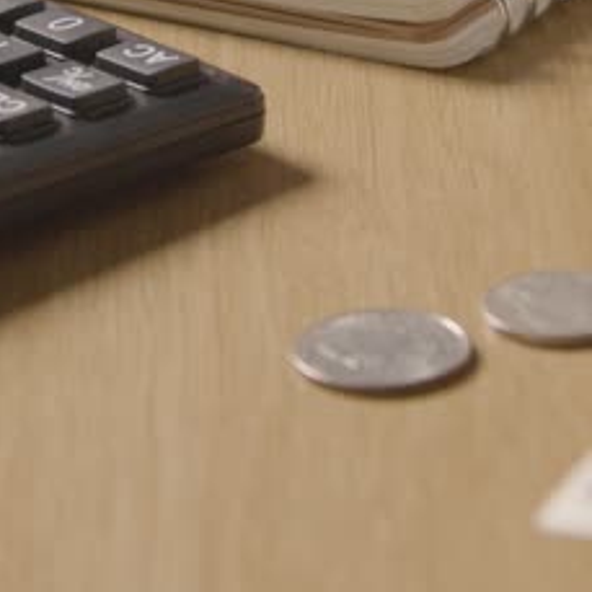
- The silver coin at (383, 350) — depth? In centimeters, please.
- 41.8 centimeters
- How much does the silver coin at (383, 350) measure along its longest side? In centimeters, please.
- 2.4 centimeters
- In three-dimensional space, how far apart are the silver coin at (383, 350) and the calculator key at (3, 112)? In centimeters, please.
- 6.8 centimeters
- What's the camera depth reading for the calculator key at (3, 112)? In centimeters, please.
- 44.8 centimeters
